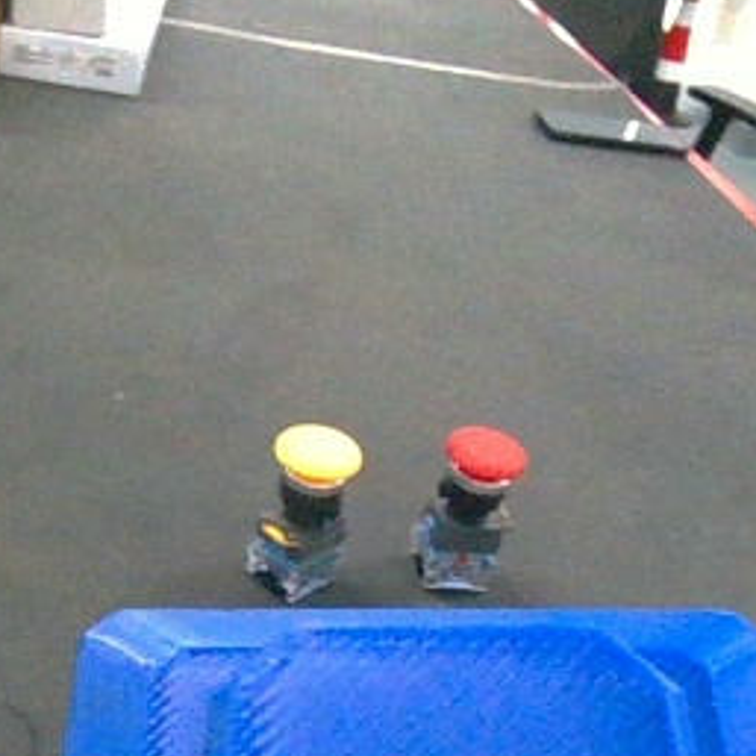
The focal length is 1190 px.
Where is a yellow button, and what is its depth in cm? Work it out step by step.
Pixel: (319, 457)
Endpoints: (277, 457), (360, 457)
Apparent size = 360 − 277 = 83 px
Actual size ≈ 3.7 cm
Depth = focal length × actual size ÷ apparent size = 1190 × 3.7 ÷ 83 = 53.0 cm
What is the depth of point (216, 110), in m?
1.16
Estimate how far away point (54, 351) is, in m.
0.72
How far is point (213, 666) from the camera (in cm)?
7.3
